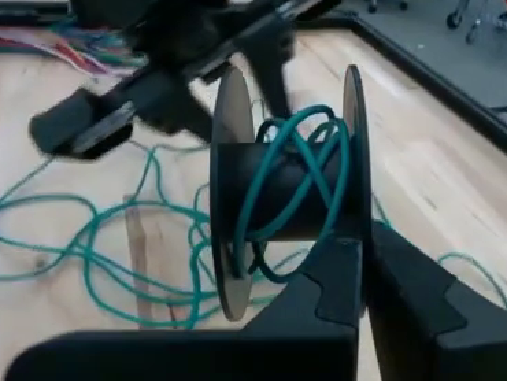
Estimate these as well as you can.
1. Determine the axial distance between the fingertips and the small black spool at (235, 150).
around 0.3 inches
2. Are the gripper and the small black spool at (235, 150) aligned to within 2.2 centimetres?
no
